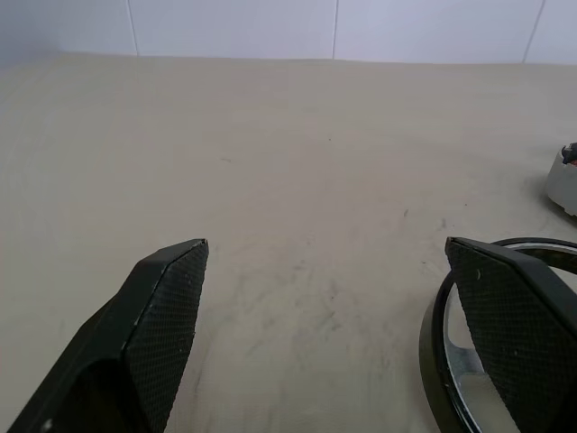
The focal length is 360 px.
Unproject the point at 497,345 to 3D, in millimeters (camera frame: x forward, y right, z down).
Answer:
(76, 45, 28)

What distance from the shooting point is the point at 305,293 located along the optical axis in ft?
0.520

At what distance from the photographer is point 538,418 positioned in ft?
0.212

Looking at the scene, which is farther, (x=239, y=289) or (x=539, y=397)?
(x=239, y=289)

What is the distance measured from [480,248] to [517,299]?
0.019m

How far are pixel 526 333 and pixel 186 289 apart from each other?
0.073 meters

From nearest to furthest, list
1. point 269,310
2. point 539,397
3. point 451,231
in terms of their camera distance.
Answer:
point 539,397 < point 269,310 < point 451,231

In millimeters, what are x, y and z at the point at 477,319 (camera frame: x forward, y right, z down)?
(85, 45, 25)

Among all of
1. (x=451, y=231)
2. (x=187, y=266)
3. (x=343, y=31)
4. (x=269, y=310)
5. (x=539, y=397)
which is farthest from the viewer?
(x=343, y=31)

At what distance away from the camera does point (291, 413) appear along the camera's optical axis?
113 millimetres

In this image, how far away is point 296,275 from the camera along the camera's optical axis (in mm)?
167

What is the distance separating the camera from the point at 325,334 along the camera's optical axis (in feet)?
0.461

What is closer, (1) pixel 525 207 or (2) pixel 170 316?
(2) pixel 170 316

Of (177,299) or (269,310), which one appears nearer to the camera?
(177,299)

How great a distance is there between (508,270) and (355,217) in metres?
0.134

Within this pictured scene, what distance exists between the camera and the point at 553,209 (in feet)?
0.719

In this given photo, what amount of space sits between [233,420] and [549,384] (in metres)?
0.086

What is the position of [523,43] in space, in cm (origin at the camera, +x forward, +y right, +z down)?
(64.6, 42.9, -31.3)

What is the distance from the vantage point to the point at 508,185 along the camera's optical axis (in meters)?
0.245

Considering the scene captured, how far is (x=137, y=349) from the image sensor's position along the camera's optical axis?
0.060 m

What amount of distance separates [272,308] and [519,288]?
99 mm

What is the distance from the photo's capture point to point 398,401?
11.8cm

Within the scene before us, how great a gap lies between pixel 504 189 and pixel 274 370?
202mm
